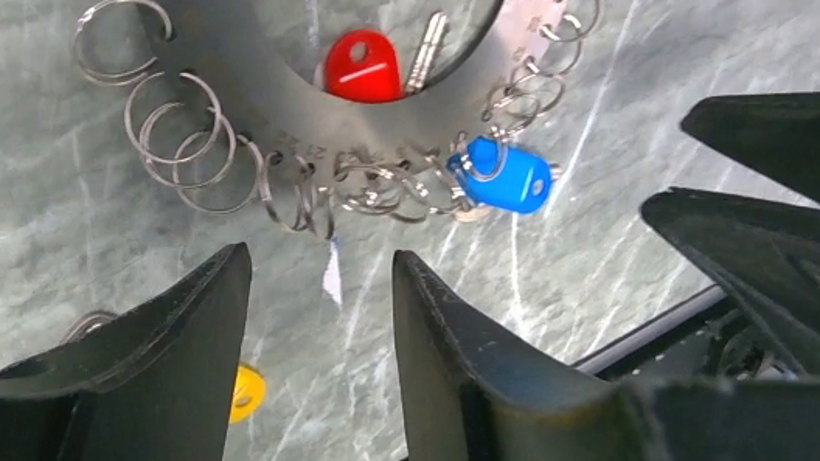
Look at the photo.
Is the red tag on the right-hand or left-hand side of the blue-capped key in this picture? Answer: left
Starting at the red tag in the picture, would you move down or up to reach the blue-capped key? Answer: down
